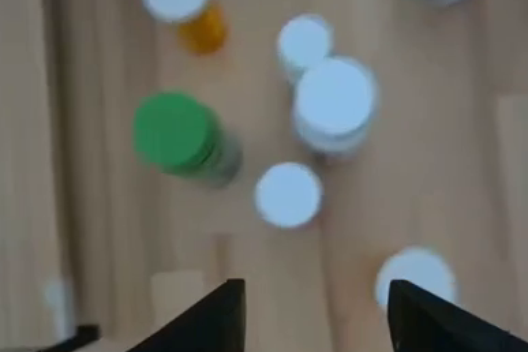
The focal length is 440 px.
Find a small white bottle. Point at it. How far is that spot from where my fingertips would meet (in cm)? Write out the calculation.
Where the fingertips would meet: at (325, 304), depth ~ 11.0 cm
Small white bottle: at (306, 32), depth ~ 27.2 cm
Ahead = object depth - fingertip depth = 27.2 - 11.0 = 16.2 cm
Right of the fingertips ~ 0.4 cm
Down from the fingertips ~ -13.9 cm
Distance = sqrt(ahead**2 + right**2 + down**2) = sqrt(16.2**2 + 0.4**2 + (-13.9)**2) = 21.3 cm
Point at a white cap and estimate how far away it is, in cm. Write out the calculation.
Pixel: (288, 194)
Opposite edges: (265, 219), (312, 172)
Span in pixels = sqrt((312 - 265)**2 + (219 - 172)**2) = 66 px
Actual span ~ 4.0 cm
Depth = focal length * actual span / span in pixels = 440 * 4.0 / 66 = 26.7 cm
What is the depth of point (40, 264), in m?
0.307
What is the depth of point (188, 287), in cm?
34.4
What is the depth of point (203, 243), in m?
0.344
